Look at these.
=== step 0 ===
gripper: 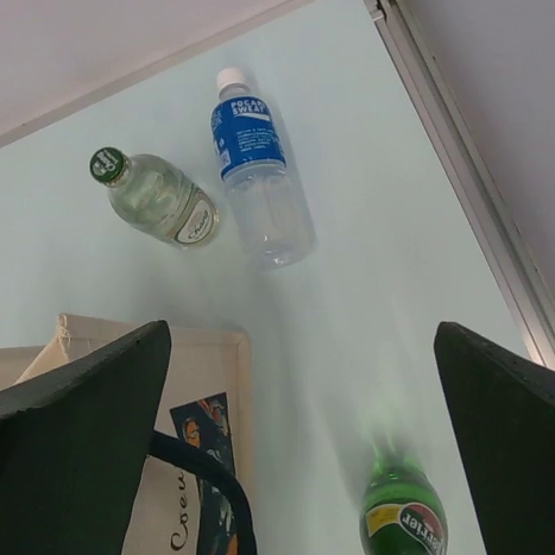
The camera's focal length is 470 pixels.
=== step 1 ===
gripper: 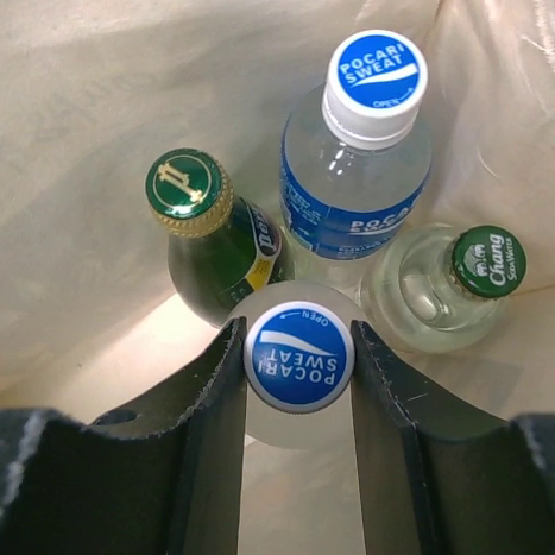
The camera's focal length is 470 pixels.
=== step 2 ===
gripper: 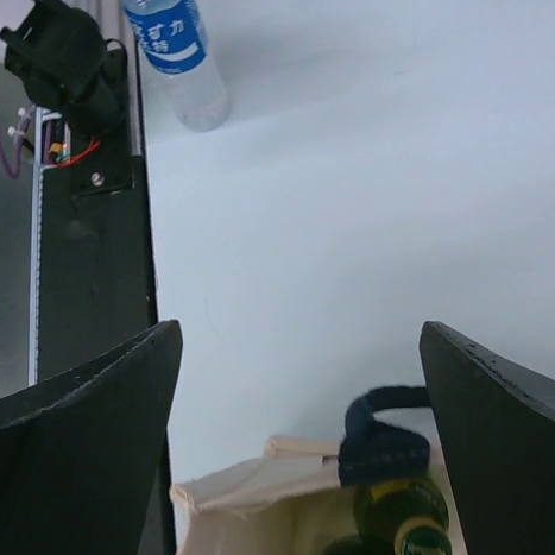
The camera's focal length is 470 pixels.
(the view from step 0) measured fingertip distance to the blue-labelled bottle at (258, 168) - 12 inches
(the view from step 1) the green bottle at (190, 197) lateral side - left
